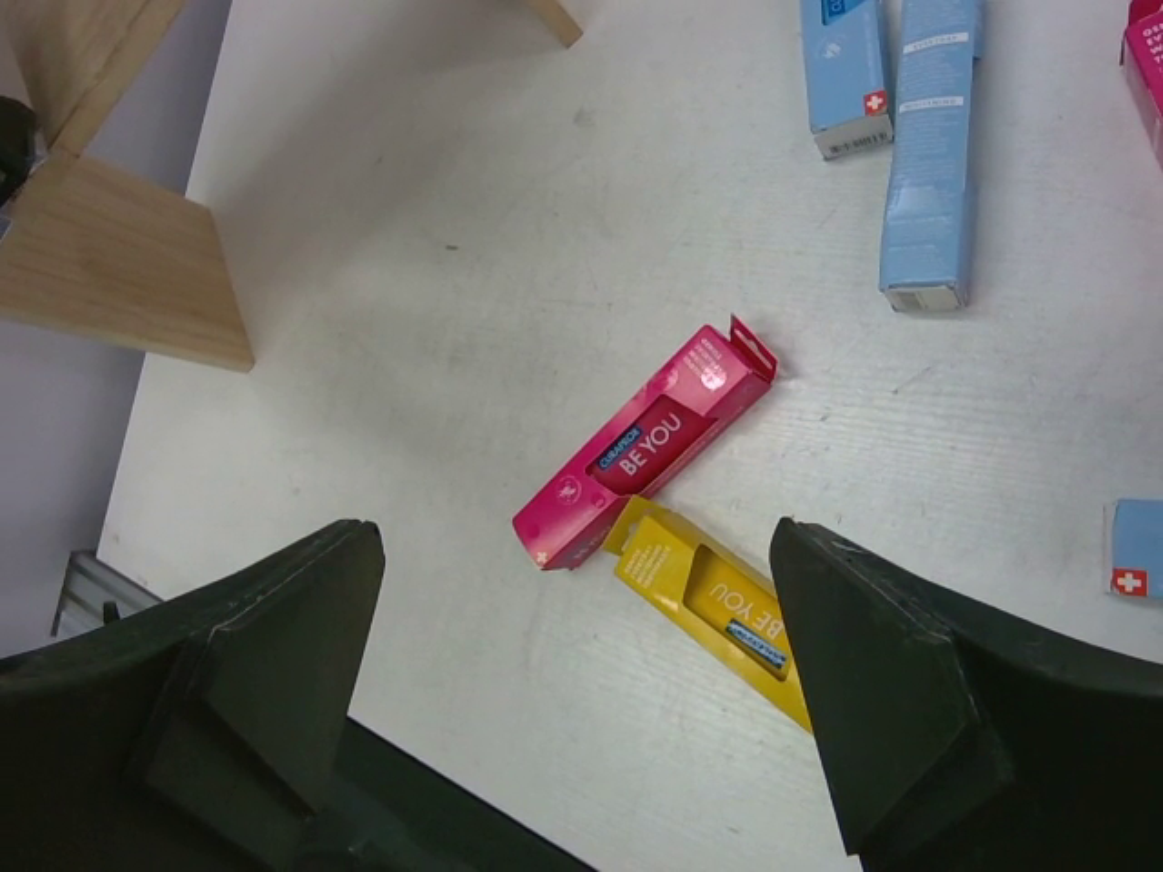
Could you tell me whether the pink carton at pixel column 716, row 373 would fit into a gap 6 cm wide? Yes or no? Yes
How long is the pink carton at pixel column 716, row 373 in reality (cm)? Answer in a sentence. The span of the pink carton at pixel column 716, row 373 along its longest direction is 17.0 cm.
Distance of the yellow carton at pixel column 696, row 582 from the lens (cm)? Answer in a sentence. The image puts the yellow carton at pixel column 696, row 582 at a depth of 36.2 cm.
